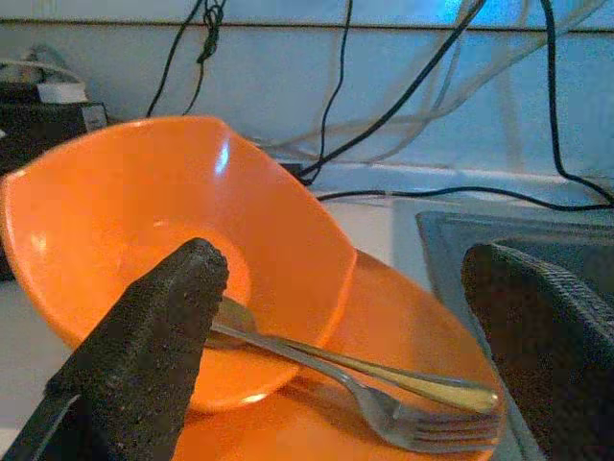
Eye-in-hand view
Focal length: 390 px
Q1. How much is the distance from the fork near (422, 426) to the orange plate near (404, 327)?
a) 83 millimetres b) 174 millimetres c) 57 millimetres d) 120 millimetres
A1. a

Q2. Which is nearer to us in this shot, the orange plate near (404, 327) or the spoon near (441, 389)?
a) the spoon b) the orange plate
A2. a

Q3. The surface at (432, 100) — depth?
a) 926 millimetres b) 453 millimetres
A3. b

Q4. how much deeper in the frame is the surface at (436, 195) than the fork near (422, 426)
a) 585 millimetres b) 1065 millimetres c) 321 millimetres
A4. c

Q5. What's the spatial distance between the spoon near (441, 389) and the surface at (45, 37)?
a) 119 millimetres b) 363 millimetres c) 208 millimetres d) 634 millimetres
A5. d

Q6. Estimate depth: the surface at (587, 30).
a) 237 millimetres b) 82 millimetres c) 140 millimetres d) 401 millimetres
A6. d

Q7. Find the depth of the surface at (308, 96).
a) 238 millimetres b) 473 millimetres
A7. b

